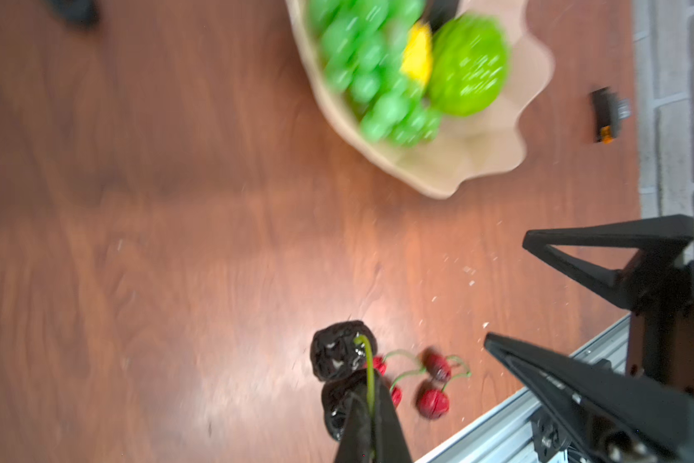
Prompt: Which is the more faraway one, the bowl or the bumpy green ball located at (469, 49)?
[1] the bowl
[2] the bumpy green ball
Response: [1] the bowl

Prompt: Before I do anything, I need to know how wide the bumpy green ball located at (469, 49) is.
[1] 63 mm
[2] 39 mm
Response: [1] 63 mm

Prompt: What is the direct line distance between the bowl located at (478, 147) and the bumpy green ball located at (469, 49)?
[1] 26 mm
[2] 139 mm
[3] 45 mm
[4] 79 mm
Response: [4] 79 mm

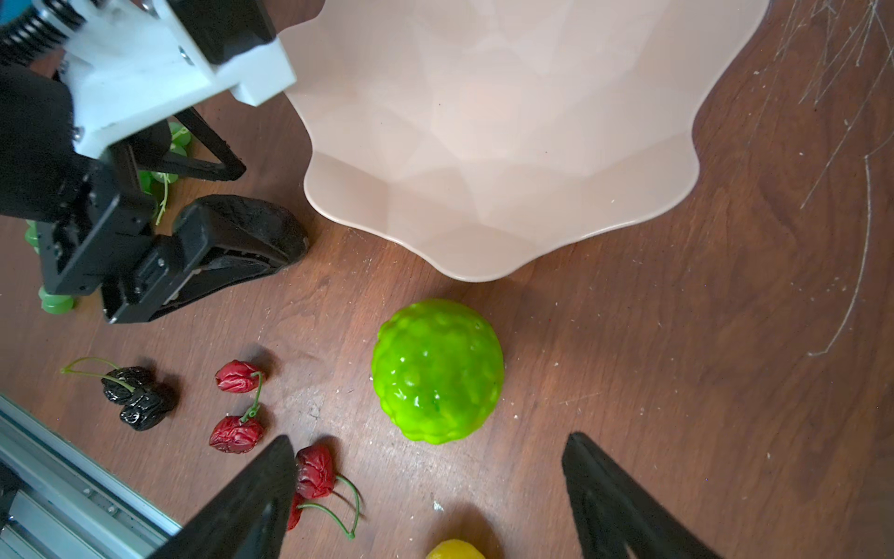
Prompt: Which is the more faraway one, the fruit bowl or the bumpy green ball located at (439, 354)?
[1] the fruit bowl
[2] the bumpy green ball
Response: [1] the fruit bowl

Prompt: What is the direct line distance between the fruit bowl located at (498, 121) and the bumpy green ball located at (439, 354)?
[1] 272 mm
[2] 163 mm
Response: [2] 163 mm

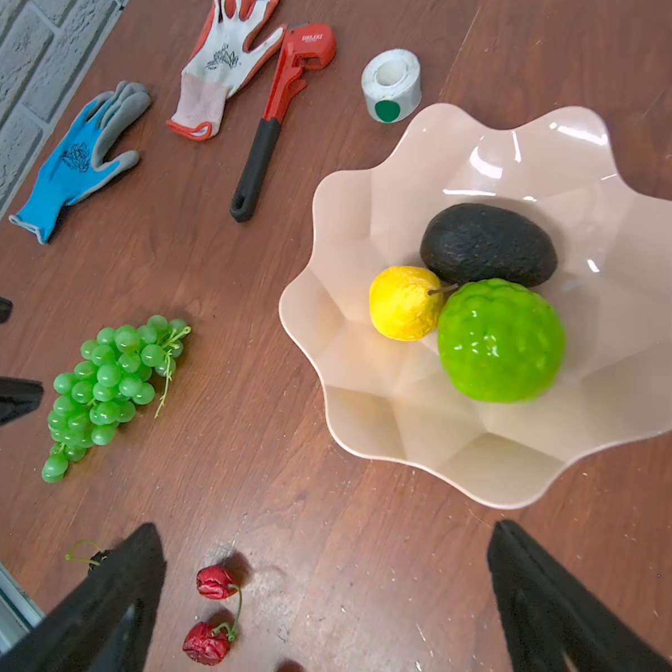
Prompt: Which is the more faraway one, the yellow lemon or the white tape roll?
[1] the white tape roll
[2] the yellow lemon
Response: [1] the white tape roll

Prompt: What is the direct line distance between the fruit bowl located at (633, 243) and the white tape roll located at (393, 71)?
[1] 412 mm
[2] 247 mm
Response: [2] 247 mm

